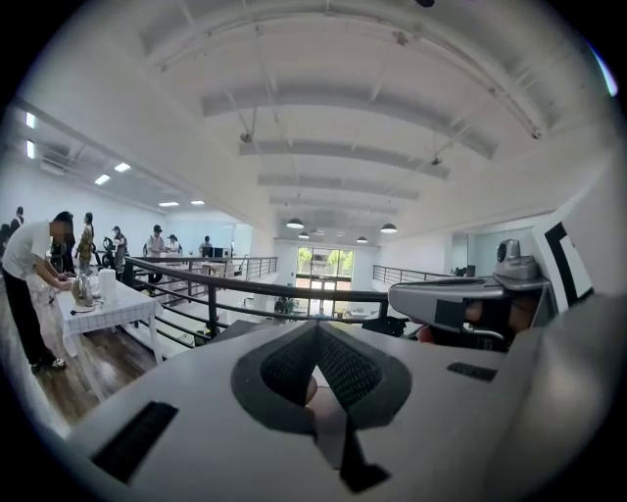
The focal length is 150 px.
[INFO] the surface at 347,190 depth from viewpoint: 459 cm.
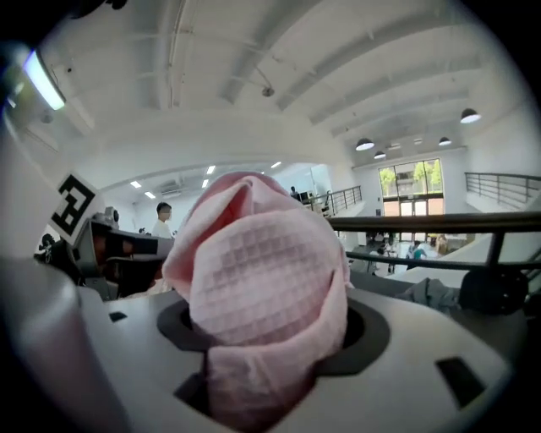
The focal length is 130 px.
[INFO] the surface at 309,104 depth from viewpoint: 285 cm.
